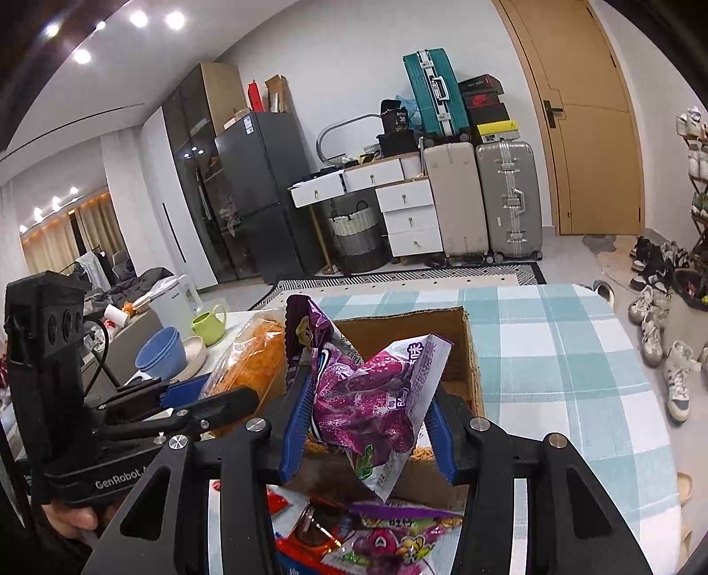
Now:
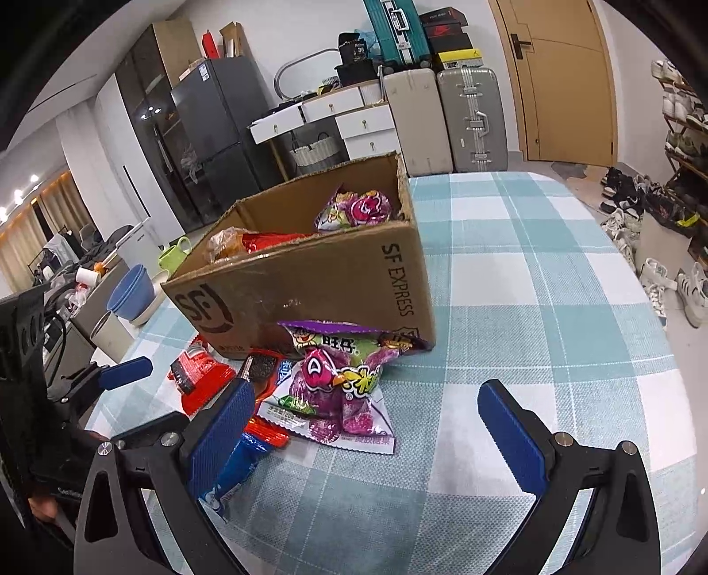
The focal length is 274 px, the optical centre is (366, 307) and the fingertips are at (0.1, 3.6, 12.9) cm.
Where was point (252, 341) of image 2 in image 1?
[308, 486]
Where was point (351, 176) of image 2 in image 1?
[415, 323]
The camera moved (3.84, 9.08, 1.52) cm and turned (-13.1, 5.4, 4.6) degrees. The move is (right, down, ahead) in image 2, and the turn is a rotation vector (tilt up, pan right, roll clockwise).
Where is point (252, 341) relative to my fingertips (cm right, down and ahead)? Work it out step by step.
In image 1: (308, 486)
Lens distortion: too large to triangulate
Estimated depth ≈ 22.2 cm
Right of the camera ≈ -10.0 cm
Down from the camera ≈ 3.0 cm
From the fingertips = (right, down, depth) − fingertips = (-10.0, 3.0, 22.2) − (0.1, 3.6, 12.9) = (-10.1, -0.6, 9.3) cm
Between the fingers? no
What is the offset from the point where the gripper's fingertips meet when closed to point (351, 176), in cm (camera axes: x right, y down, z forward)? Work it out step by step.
In image 1: (415, 323)
Lens distortion: too large to triangulate
Estimated depth ≈ 26.4 cm
Right of the camera ≈ -1.6 cm
Down from the camera ≈ -13.8 cm
From the fingertips = (right, down, depth) − fingertips = (-1.6, -13.8, 26.4) − (0.1, 3.6, 12.9) = (-1.7, -17.4, 13.5) cm
Between the fingers? no
